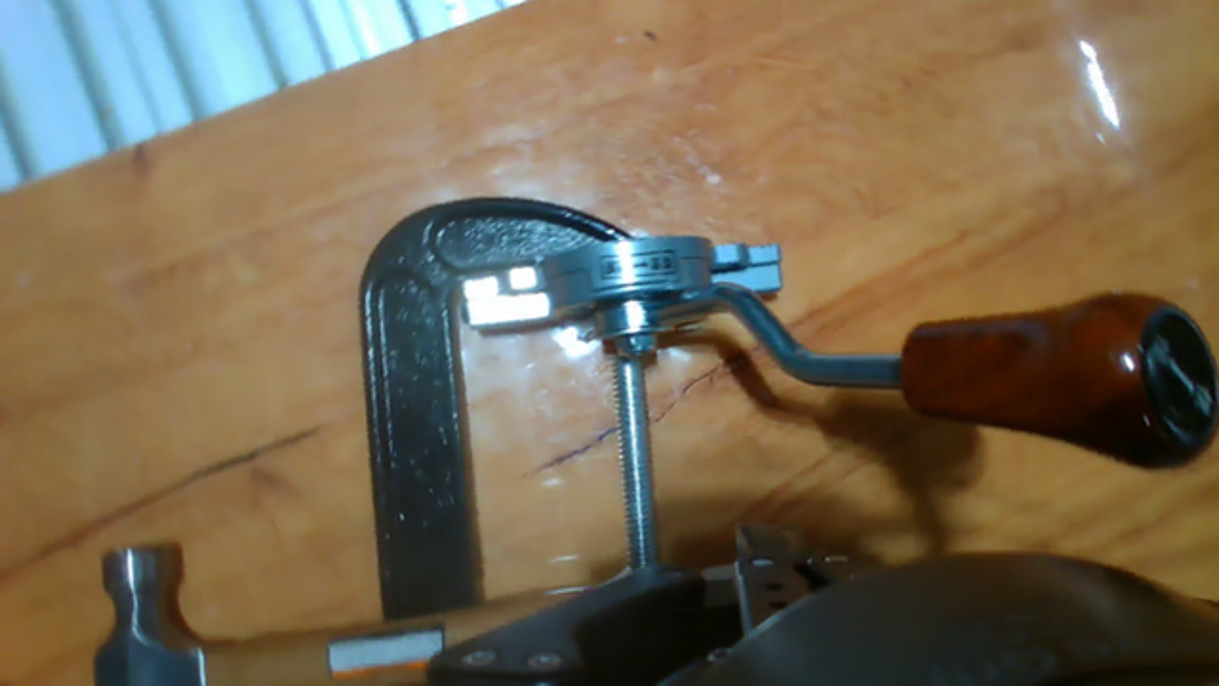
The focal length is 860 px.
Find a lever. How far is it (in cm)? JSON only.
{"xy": [1086, 372], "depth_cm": 20.4}
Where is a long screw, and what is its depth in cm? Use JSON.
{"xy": [629, 364], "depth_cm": 40.7}
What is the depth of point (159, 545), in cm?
41.7
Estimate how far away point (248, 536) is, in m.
0.42
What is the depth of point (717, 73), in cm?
43.6
